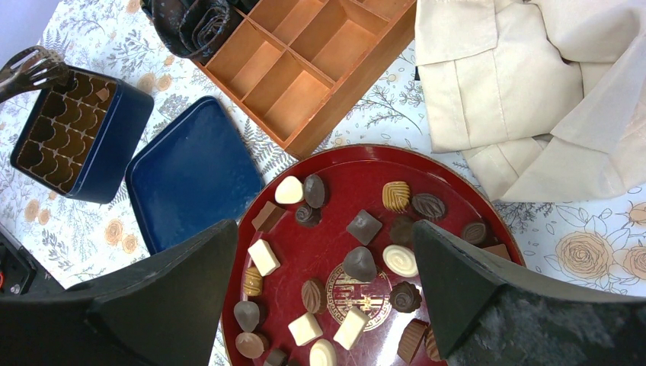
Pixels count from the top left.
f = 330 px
Question: Should someone behind the camera, looking the same way, grab the blue lid with their left or right hand if they want to reach across their body?
Answer: right

Question: After a vertical flip (top swapped with bottom), which half of the image would the blue lid be in, left or right?
Answer: left

